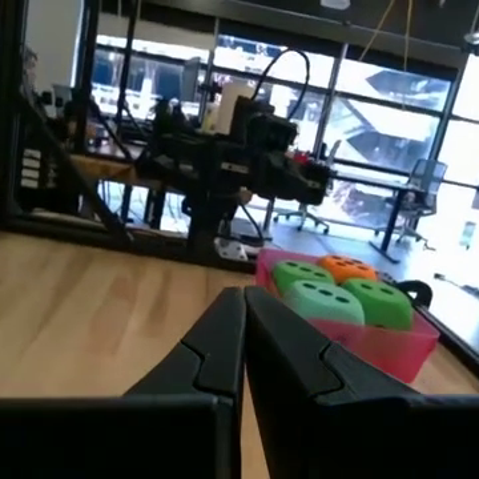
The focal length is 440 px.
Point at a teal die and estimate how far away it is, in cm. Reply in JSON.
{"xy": [317, 300], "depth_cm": 48.6}
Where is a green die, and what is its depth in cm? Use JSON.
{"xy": [290, 272], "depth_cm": 56.7}
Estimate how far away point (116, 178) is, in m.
1.742
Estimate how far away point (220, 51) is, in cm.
470.9
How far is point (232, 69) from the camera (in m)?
4.739
